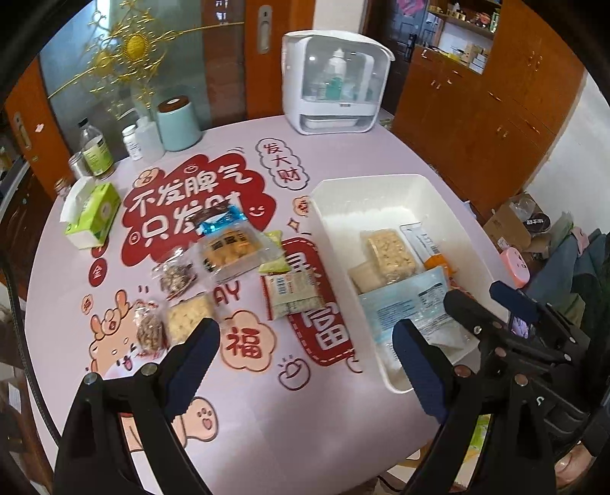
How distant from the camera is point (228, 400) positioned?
258 millimetres

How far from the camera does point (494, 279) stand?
0.39 meters

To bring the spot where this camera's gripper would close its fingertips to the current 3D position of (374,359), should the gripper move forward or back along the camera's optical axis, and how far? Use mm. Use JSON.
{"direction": "forward", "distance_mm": 103}

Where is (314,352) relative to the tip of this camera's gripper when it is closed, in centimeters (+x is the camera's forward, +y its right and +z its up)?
(17.4, 1.6, -9.5)

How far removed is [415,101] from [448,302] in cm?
226.7

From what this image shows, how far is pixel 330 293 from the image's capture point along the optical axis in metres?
0.35

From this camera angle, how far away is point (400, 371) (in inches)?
11.41

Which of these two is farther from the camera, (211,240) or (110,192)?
(110,192)

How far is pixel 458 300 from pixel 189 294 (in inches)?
13.57

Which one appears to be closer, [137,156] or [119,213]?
[119,213]

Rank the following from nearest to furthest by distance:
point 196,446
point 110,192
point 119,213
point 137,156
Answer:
point 196,446
point 110,192
point 119,213
point 137,156

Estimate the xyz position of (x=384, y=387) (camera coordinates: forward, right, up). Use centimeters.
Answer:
(28.3, 11.5, -18.3)

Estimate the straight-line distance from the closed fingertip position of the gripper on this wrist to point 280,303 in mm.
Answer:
197

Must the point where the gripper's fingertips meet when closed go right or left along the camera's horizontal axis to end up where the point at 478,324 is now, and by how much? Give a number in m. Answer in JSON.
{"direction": "right", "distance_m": 0.104}

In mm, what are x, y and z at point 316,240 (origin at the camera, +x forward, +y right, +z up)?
(373, 21, 29)

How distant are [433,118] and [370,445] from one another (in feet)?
7.27

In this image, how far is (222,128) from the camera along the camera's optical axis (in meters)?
0.59

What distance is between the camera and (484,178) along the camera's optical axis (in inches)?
52.50

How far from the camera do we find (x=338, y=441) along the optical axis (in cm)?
23.9

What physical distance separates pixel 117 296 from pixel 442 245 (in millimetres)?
600

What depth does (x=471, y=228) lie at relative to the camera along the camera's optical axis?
46.1cm

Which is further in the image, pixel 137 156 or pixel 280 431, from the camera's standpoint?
pixel 137 156

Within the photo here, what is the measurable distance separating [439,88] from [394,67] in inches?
46.83

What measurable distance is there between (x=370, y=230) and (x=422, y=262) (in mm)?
115

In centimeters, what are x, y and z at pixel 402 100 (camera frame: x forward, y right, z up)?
(172.9, 95.1, 151.4)

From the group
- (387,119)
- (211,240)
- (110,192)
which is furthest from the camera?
(387,119)

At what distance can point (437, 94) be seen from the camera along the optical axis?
136.1 cm
